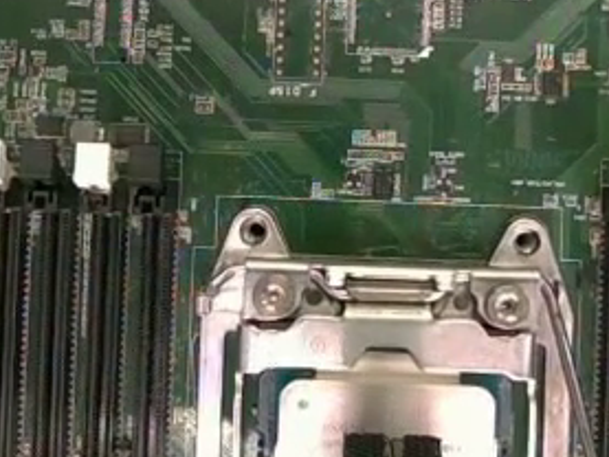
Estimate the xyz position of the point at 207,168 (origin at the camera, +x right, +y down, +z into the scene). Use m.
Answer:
(-0.020, -0.013, 0.180)

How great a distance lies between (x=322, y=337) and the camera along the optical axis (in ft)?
0.573

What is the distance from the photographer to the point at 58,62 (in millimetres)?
180

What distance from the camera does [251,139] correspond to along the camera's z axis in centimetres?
18.0

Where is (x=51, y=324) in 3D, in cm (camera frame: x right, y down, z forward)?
(-5.1, 1.9, 18.2)

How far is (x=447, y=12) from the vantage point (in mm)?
177

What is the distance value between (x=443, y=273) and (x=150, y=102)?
0.069 meters

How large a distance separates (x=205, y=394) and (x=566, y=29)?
105 millimetres

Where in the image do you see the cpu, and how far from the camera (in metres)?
(304, 433), 0.175 metres

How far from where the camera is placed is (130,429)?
0.183 metres

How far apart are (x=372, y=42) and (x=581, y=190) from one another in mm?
53

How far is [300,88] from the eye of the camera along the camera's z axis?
17.9 cm

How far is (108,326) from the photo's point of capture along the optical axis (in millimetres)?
181

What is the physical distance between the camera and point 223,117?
0.179 m

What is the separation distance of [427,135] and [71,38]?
7.6 cm

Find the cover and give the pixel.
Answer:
[381,339]
